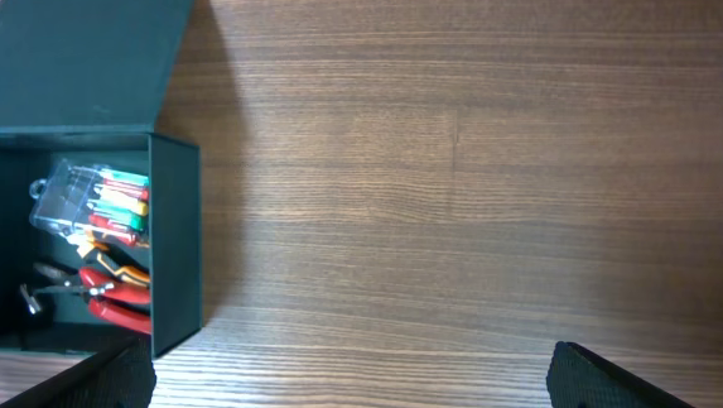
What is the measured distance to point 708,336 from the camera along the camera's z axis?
360 millimetres

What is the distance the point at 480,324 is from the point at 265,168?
24.5 cm

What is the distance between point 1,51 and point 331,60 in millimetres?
296

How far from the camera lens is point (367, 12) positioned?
1.245 feet

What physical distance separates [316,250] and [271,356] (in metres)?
0.11

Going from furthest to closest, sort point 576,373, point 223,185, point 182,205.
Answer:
1. point 223,185
2. point 182,205
3. point 576,373

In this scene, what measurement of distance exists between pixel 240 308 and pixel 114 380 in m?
0.33

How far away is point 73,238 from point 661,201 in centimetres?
53.9

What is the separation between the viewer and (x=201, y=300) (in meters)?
0.39

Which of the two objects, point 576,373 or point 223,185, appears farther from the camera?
point 223,185

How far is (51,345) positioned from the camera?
34.5 centimetres

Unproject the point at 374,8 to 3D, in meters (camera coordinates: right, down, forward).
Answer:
(0.011, -0.180, 0.379)

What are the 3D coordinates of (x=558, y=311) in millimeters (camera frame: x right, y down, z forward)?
(177, 96, 369)

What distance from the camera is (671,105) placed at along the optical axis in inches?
14.25

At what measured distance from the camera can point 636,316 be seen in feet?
1.19

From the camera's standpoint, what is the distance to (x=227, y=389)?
390 mm

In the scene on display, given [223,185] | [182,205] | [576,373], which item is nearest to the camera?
[576,373]

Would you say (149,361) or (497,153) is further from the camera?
(497,153)

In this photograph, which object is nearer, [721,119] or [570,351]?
[570,351]

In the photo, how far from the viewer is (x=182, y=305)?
1.166 feet

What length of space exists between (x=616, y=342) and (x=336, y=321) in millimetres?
252

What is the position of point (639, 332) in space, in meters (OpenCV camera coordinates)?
(0.246, 0.114, 0.364)

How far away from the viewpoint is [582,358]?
8.3 centimetres
